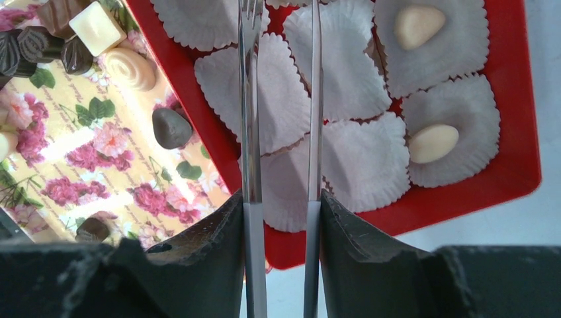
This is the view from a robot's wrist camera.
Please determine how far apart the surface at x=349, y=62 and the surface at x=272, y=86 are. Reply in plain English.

In the real scene, the surface at x=349, y=62 and the surface at x=272, y=86 are separated by 0.062 metres, point to point.

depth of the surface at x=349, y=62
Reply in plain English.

Seen from the camera, the surface at x=349, y=62 lies at a depth of 0.202 metres.

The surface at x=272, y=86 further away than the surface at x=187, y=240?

Yes.

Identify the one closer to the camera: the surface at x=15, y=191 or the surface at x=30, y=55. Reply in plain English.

Of the surface at x=15, y=191 and the surface at x=30, y=55, the camera is closer to the surface at x=30, y=55.

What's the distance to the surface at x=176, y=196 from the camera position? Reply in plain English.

The surface at x=176, y=196 appears at a camera distance of 0.268 metres.

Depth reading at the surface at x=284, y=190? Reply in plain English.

The surface at x=284, y=190 has a depth from the camera of 0.260 metres.

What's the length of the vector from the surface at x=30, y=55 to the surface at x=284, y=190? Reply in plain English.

The straight-line distance between the surface at x=30, y=55 and the surface at x=284, y=190 is 0.224 metres.

